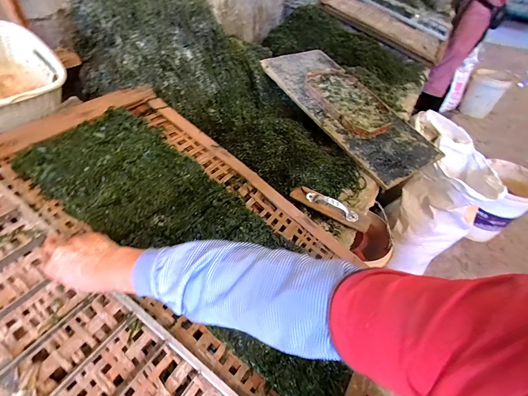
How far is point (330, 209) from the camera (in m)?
0.70
